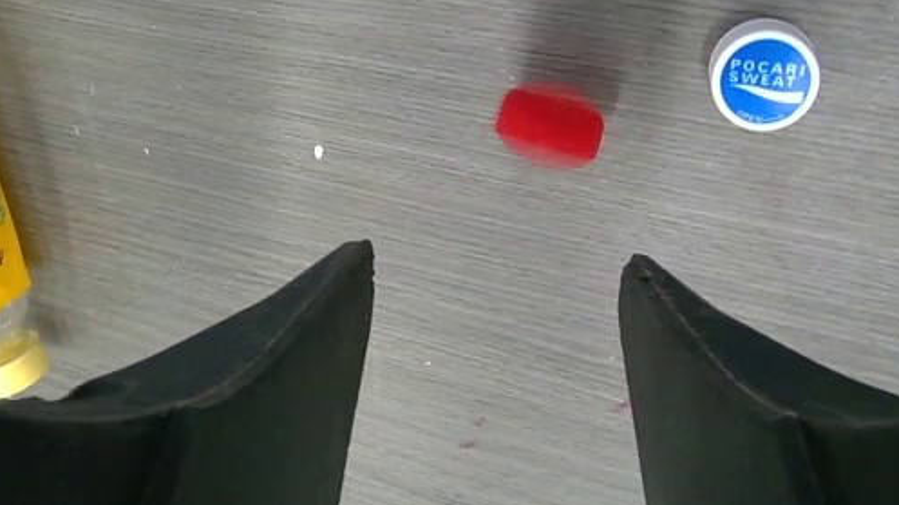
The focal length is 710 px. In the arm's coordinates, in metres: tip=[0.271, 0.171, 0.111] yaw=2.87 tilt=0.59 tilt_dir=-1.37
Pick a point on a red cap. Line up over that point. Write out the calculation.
Red cap: pixel (548, 120)
Where the gripper would land: (568, 158)
Gap right in the image: about -0.006 m
Gap up in the image: about 0.012 m
Image right, in the arm's axes = (cos(yaw), sin(yaw)) = (cos(2.87), sin(2.87)) = (-0.963, 0.268)
Image up, in the arm's axes = (-sin(yaw), cos(yaw)) = (-0.268, -0.963)
Move = gap right * image right + gap up * image up = -0.006 * (-0.963, 0.268) + 0.012 * (-0.268, -0.963) = (0.003, -0.013) m
Target = tip + move = (0.271, 0.171) + (0.003, -0.013) = (0.274, 0.158) m
Length of the move = sqrt(0.003^2 + (-0.013)^2) = 0.013 m
Lined up before moving (within 0.02 m)? 0.013 < 0.02, so yes
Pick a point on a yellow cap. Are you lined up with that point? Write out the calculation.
Yellow cap: pixel (9, 364)
Where the gripper would land: (568, 158)
Gap right in the image: about -0.253 m
Gap up in the image: about -0.122 m
Image right, in the arm's axes = (cos(yaw), sin(yaw)) = (cos(2.87), sin(2.87)) = (-0.963, 0.268)
Image up, in the arm's axes = (-sin(yaw), cos(yaw)) = (-0.268, -0.963)
Move = gap right * image right + gap up * image up = -0.253 * (-0.963, 0.268) + (-0.122) * (-0.268, -0.963) = (0.276, 0.050) m
Target = tip + move = (0.271, 0.171) + (0.276, 0.050) = (0.547, 0.221) m
Length of the move = sqrt(0.276^2 + 0.050^2) = 0.280 m
Lined up (within 0.02 m)? 0.280 >= 0.02, so no
